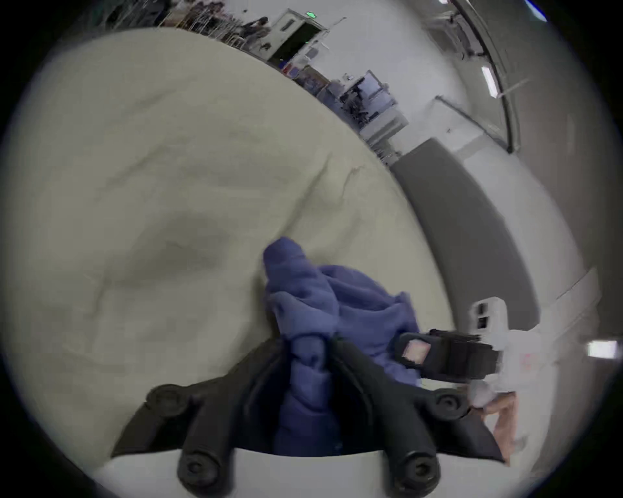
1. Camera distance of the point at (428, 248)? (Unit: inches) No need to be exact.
35
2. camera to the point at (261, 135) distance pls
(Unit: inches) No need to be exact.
9
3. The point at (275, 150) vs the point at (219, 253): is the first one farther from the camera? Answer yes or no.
yes
